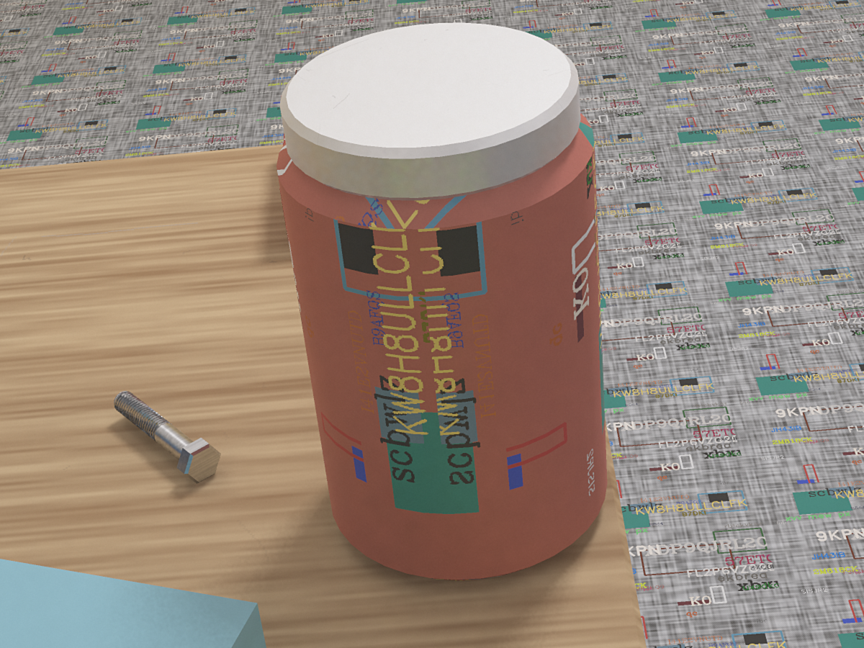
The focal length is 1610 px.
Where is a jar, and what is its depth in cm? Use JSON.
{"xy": [449, 294], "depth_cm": 41.3}
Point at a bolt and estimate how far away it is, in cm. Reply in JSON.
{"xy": [170, 438], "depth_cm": 53.1}
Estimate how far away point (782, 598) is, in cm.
172.3
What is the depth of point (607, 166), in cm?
255.3
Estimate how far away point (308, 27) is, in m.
3.127
